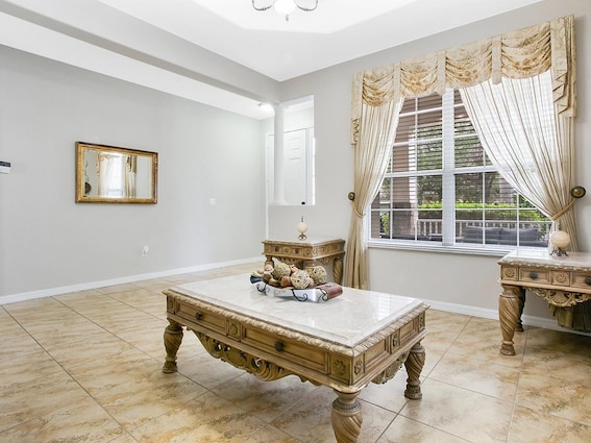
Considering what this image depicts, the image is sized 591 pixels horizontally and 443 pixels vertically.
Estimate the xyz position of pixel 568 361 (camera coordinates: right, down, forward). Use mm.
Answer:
(1913, 978, 2249)

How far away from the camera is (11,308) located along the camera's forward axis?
3.56 meters

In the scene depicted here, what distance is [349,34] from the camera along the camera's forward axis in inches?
134

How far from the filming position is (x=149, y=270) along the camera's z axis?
16.5ft

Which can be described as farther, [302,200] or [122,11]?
[302,200]

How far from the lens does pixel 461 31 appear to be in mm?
3195

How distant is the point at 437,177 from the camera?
349 centimetres

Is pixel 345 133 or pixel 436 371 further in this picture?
pixel 345 133

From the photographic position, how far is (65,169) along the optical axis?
13.7 ft

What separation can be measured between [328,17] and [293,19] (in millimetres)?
342

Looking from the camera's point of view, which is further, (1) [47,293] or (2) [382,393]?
(1) [47,293]

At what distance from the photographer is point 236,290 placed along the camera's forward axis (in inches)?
78.7

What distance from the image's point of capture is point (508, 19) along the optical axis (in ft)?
9.67

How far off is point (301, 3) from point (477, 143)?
2138 mm

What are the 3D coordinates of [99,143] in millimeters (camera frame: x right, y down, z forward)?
(-2657, -1061, 4454)

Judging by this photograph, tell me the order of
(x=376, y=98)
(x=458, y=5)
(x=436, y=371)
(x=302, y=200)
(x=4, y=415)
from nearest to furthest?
(x=4, y=415)
(x=436, y=371)
(x=458, y=5)
(x=376, y=98)
(x=302, y=200)

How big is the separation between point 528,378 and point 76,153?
5177 mm

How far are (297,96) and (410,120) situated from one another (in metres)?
1.63

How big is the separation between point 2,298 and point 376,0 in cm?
498

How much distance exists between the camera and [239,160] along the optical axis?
632 centimetres

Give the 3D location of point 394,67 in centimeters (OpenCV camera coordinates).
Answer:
(109, -170, 356)

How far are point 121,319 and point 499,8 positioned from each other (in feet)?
15.0

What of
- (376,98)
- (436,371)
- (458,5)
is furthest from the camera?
(376,98)
